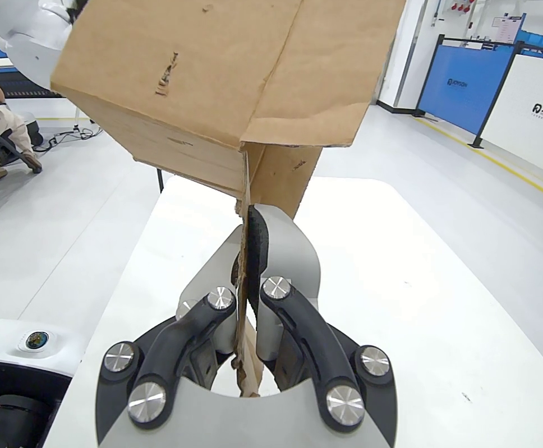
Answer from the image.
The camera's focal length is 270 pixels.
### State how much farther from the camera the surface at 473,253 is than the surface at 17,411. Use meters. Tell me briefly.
1.08 m.

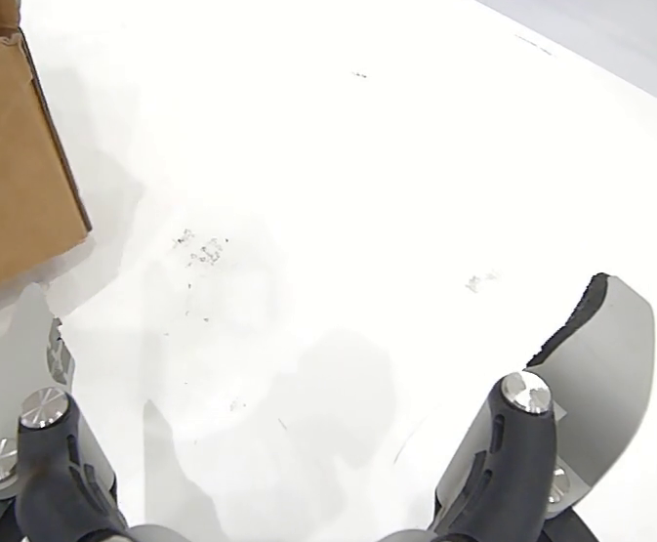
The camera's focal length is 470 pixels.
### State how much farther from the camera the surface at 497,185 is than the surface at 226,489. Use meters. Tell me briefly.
0.10 m.

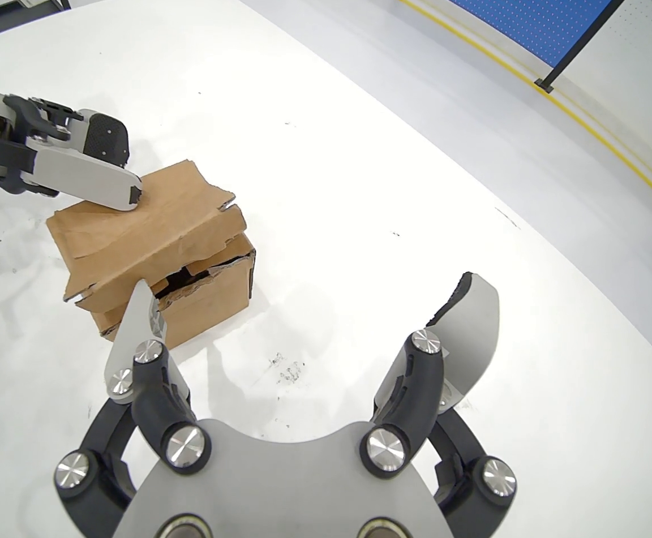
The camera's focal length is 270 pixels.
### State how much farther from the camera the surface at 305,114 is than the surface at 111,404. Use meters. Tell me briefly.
0.25 m.

